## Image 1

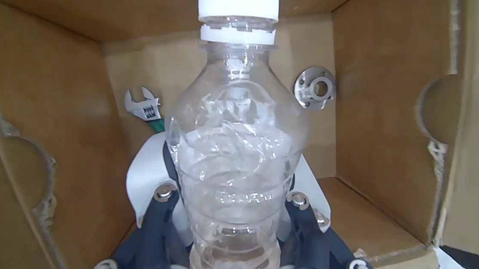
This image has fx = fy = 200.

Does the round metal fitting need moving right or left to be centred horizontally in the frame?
left
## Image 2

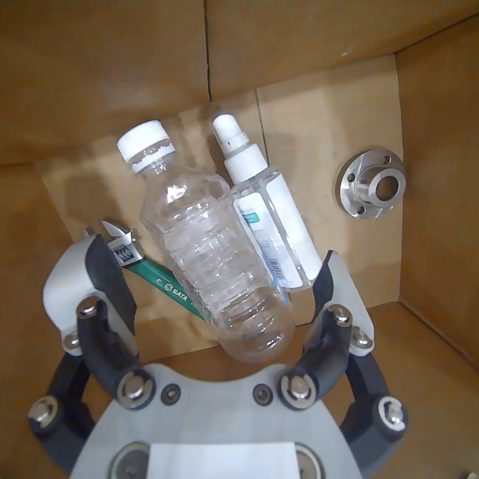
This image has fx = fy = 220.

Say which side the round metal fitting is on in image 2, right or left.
right
